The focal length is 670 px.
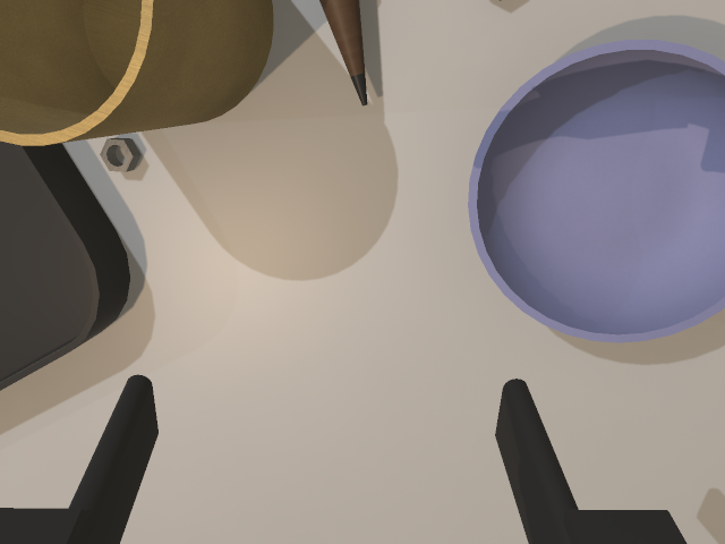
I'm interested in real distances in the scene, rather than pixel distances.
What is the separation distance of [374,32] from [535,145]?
0.233 feet

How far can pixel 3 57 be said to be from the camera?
0.21 metres

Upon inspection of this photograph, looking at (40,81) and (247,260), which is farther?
(247,260)

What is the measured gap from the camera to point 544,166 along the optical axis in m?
0.24

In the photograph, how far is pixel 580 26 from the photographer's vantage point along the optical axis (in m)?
0.23

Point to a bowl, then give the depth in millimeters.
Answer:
[630,190], 237 millimeters

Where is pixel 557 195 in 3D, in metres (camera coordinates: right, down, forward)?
(0.071, -0.028, 0.242)

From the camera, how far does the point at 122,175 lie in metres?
0.28

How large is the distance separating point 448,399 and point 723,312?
108 millimetres

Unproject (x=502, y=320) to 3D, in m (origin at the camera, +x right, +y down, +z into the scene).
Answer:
(0.055, 0.019, 0.263)

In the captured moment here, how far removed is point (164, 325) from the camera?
0.29 metres

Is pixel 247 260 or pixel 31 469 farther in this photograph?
pixel 31 469

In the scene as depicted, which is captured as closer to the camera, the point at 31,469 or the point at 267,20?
the point at 267,20

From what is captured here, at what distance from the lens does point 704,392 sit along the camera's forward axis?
0.26 m

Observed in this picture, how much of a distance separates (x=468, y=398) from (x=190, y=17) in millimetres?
177

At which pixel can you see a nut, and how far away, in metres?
(112, 159), 0.273 metres

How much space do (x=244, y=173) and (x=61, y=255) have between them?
0.09 metres

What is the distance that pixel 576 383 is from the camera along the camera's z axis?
26.4 centimetres

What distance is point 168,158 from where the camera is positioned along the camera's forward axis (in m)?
0.27
